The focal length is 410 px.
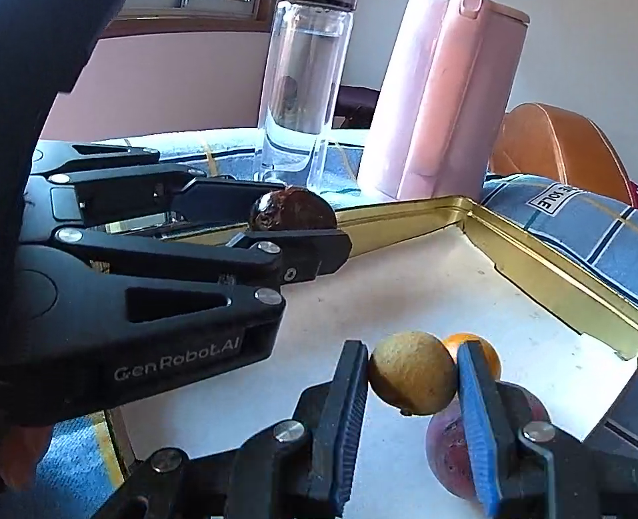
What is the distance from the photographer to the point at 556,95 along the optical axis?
1942mm

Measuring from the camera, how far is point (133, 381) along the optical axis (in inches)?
3.06

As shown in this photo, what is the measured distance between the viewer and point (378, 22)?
2104 millimetres

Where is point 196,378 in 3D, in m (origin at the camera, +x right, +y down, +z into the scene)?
(-0.030, 0.028, 0.091)

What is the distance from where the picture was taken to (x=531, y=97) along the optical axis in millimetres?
2010

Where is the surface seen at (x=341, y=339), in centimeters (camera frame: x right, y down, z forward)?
(1.2, 4.5, 22.9)

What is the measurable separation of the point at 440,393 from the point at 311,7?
0.940 feet

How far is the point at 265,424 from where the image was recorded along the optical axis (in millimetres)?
174

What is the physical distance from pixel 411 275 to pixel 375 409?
0.12m

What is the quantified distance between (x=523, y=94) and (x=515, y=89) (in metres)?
0.06

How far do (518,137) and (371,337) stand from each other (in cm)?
150.9

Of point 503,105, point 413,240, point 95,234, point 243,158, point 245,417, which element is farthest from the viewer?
point 243,158

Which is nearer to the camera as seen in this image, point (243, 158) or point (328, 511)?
point (328, 511)

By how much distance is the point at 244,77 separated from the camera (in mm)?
1875

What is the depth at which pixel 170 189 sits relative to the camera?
0.16 metres

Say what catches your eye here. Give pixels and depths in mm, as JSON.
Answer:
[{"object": "yellow fruit", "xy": [411, 373], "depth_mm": 107}]

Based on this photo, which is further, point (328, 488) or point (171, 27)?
point (171, 27)

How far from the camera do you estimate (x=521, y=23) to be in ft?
0.98
